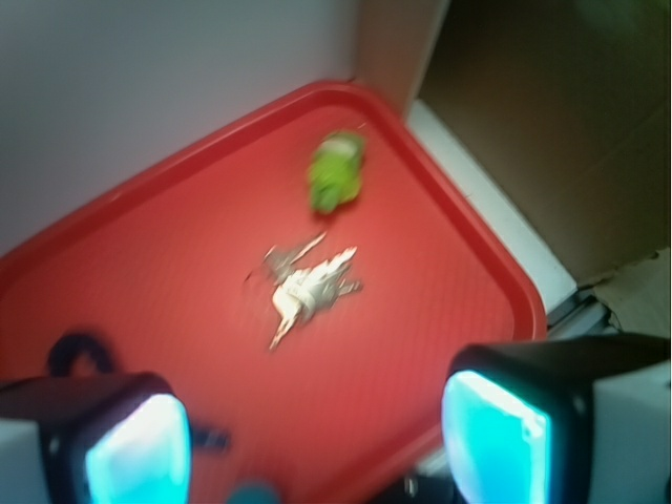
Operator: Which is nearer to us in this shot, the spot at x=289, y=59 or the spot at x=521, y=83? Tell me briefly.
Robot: The nearer one is the spot at x=521, y=83.
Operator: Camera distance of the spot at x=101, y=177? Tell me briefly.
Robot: 280 mm, roughly.
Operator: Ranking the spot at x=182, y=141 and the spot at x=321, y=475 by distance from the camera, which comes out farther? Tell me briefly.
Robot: The spot at x=182, y=141 is deeper.
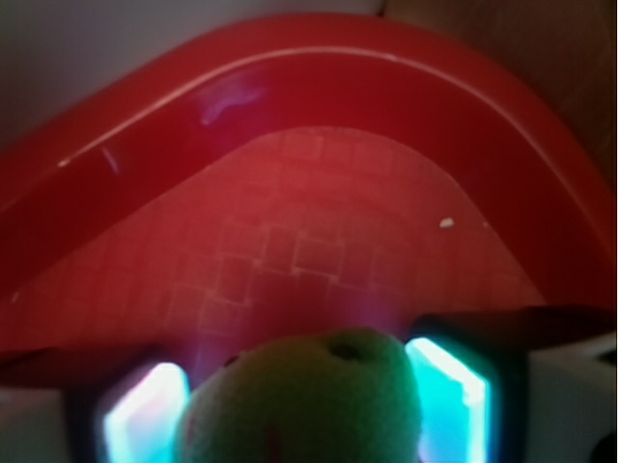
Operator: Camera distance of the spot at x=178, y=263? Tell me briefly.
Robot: 71 mm, roughly.
